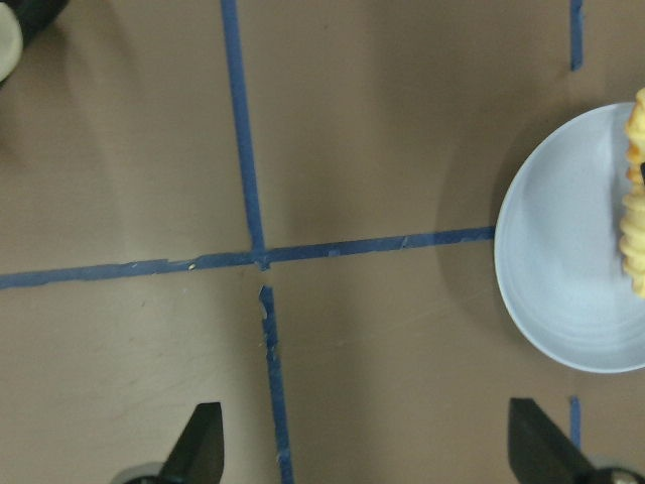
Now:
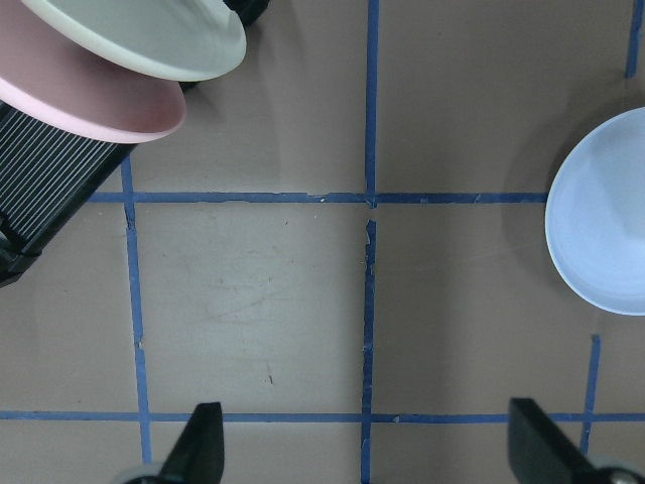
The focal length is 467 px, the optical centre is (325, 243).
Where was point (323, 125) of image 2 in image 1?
[178, 163]
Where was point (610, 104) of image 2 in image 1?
[561, 103]
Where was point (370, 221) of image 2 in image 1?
[264, 288]
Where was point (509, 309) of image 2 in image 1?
[461, 379]
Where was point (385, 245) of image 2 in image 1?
[288, 318]
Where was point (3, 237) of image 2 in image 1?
out of view
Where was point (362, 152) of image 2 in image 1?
[239, 196]
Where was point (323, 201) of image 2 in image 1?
[192, 268]
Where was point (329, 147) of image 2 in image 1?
[191, 193]
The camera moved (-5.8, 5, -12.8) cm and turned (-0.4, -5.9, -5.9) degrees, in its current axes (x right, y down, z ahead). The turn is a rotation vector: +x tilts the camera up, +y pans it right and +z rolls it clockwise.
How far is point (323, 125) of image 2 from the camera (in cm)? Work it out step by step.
In image 1: (178, 163)
Lens distortion: small
Corrected for the turn = (178, 163) rotated by (0.4, 5.9, 5.9) degrees = (238, 150)
Disparity in x = 238 - 323 = -85 px
Pixels from centre = 238 - 325 = -87 px
Depth = (focal length * move right - pixels from centre * move ahead) / disparity = (467 * (-5.8) - (-87) * (-12.8)) / (-85) = (-2708.6 - 1113.6) / (-85) = -3822.2 / (-85) = 45.0 cm
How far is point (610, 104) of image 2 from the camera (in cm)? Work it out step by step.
In image 1: (561, 103)
Lens distortion: small
Corrected for the turn = (561, 103) rotated by (0.4, 5.9, 5.9) degrees = (640, 120)
Disparity in x = 640 - 610 = 30 px
Pixels from centre = 640 - 325 = 315 px
Depth = (focal length * move right - pixels from centre * move ahead) / disparity = (467 * (-5.8) - 315 * (-12.8)) / 30 = (-2708.6 - (-4032)) / 30 = 1323.4 / 30 = 44.1 cm
